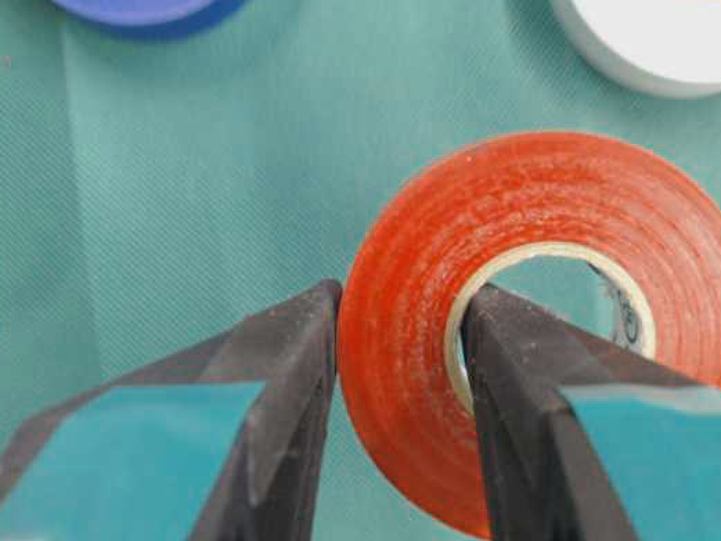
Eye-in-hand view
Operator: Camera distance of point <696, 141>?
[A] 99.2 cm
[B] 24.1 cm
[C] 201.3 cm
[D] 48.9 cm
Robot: B
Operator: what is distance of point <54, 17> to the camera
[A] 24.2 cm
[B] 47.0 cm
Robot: A
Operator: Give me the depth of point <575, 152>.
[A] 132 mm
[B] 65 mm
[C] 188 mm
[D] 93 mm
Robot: A
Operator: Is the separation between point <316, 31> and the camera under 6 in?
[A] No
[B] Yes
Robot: A
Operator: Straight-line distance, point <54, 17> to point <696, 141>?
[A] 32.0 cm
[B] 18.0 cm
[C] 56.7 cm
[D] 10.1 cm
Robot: B
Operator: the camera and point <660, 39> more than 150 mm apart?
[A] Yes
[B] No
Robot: A
